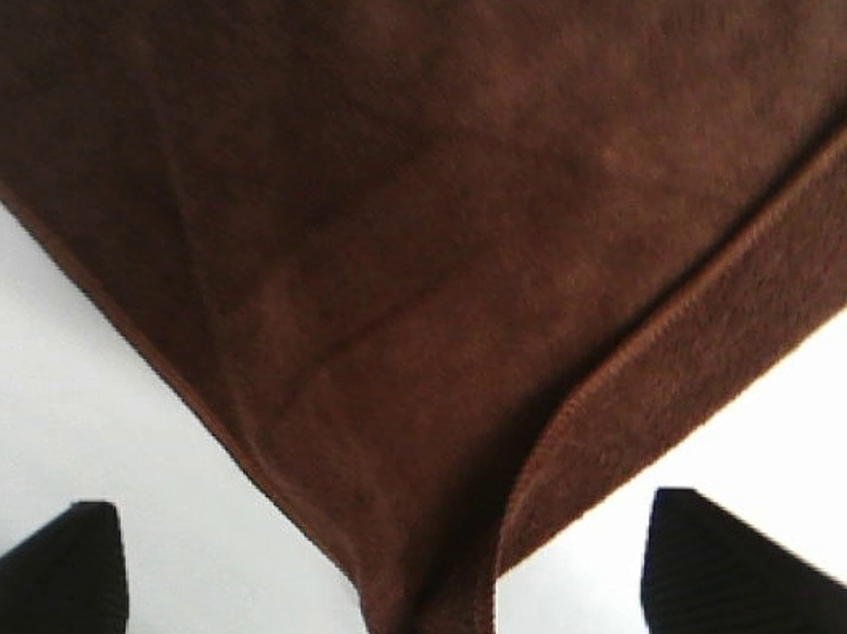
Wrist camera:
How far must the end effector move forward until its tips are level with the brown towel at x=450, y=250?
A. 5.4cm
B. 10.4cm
B
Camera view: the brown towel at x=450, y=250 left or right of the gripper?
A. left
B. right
B
